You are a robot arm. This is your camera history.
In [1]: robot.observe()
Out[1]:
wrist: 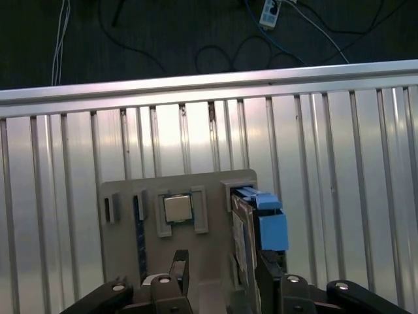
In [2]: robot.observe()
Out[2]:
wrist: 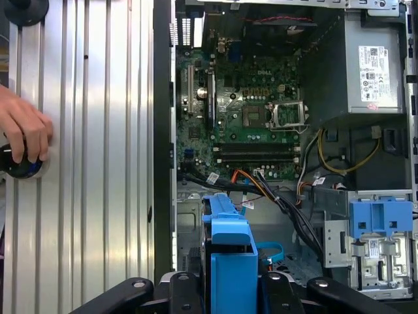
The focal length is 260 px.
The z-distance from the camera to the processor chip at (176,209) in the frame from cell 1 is 327 mm.
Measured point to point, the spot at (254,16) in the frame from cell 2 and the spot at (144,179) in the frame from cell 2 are 319 mm apart.
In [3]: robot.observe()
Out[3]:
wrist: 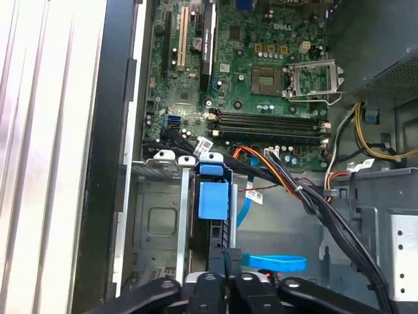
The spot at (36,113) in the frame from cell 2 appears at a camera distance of 455 mm.
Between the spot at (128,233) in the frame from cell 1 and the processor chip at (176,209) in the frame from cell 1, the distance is 72 mm.
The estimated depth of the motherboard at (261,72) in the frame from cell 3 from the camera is 353 mm.
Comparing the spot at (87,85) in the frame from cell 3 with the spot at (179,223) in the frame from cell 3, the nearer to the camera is the spot at (179,223) in the frame from cell 3.
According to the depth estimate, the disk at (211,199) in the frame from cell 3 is 185 mm from the camera.
